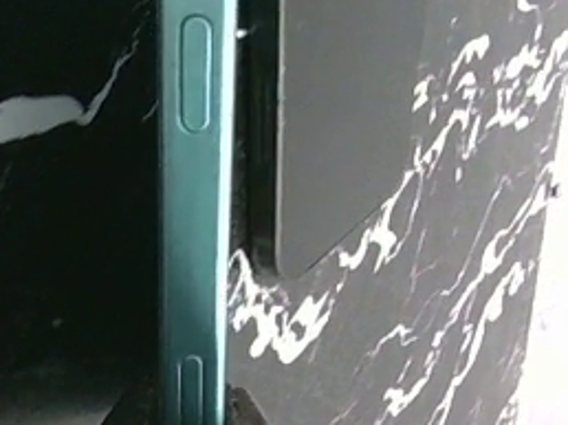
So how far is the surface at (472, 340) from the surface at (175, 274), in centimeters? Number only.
32.7
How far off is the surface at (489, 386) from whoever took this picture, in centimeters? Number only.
46.8
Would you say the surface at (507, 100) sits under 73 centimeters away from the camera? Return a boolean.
True
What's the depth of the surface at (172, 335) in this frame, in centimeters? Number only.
10.3
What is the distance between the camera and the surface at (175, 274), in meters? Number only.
0.101
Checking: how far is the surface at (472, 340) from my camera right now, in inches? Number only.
16.1
